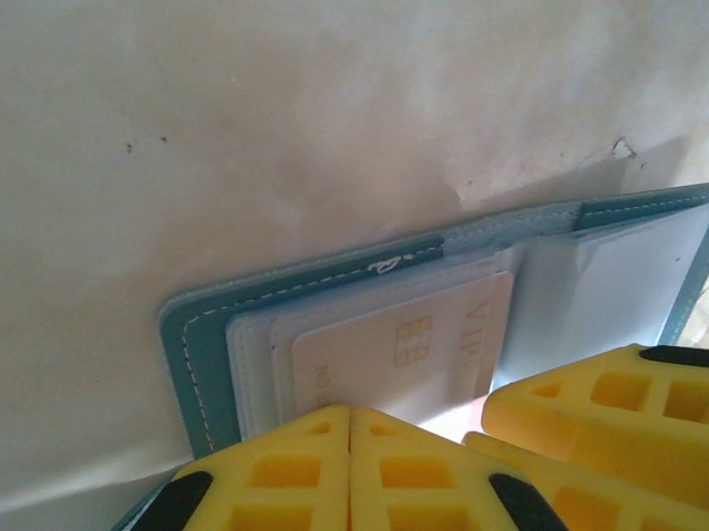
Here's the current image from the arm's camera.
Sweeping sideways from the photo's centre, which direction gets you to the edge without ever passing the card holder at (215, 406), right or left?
right

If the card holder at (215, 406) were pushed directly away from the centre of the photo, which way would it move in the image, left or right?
left

